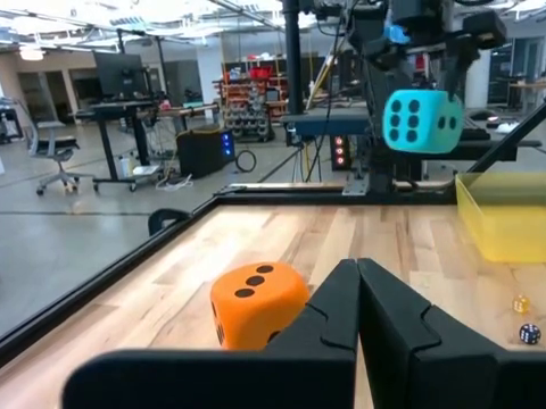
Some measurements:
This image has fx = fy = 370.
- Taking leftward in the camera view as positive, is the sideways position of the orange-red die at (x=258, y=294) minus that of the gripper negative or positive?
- positive
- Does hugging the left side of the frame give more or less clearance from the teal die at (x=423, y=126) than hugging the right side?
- more
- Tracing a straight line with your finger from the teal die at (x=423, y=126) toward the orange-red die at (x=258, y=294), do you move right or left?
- left
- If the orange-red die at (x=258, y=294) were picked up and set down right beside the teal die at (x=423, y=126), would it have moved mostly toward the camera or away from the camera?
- away from the camera
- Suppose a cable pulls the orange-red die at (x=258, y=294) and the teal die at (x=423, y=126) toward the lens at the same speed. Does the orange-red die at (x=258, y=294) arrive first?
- yes
